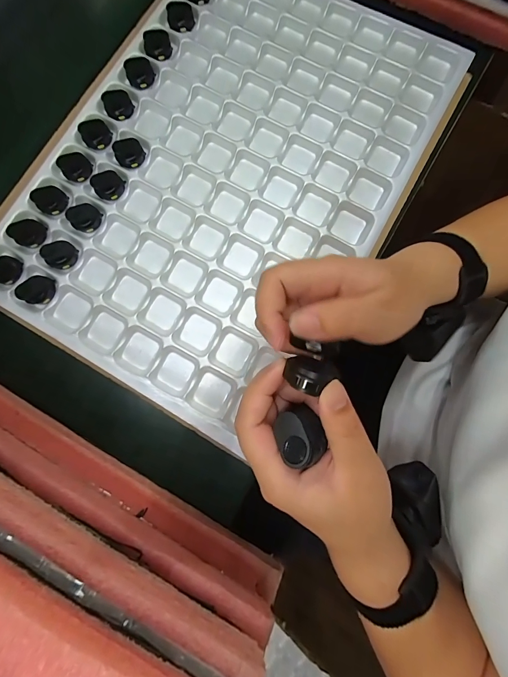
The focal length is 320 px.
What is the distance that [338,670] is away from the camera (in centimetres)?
57.4

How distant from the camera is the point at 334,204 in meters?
0.333

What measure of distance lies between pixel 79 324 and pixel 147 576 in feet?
0.751

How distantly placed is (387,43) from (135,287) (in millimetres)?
412

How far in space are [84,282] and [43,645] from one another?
0.903ft

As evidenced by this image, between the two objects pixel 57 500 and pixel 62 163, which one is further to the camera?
pixel 62 163

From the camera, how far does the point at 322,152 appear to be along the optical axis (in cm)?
32.9

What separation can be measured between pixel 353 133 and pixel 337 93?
5.4 cm

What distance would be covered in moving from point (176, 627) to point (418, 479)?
0.188 metres

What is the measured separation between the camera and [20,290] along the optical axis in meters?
0.310

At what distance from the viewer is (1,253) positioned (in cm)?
32.3

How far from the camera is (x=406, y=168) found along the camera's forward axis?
330 mm

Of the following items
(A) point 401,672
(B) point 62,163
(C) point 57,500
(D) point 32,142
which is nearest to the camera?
(C) point 57,500

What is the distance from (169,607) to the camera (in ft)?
0.686

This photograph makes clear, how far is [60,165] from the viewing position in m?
0.316

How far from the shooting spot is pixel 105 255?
0.327m

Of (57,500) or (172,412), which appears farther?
(172,412)

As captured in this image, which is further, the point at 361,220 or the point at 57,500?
the point at 361,220

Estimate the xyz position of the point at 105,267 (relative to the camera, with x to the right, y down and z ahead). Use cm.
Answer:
(-16.0, -8.1, 33.3)

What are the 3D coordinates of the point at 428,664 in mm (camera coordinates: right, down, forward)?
(120, 220, 261)

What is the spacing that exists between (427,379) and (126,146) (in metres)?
0.408

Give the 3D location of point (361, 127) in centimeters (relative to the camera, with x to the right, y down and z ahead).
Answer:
(12.0, -24.2, 33.2)

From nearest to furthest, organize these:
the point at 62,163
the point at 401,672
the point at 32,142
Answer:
the point at 401,672, the point at 62,163, the point at 32,142
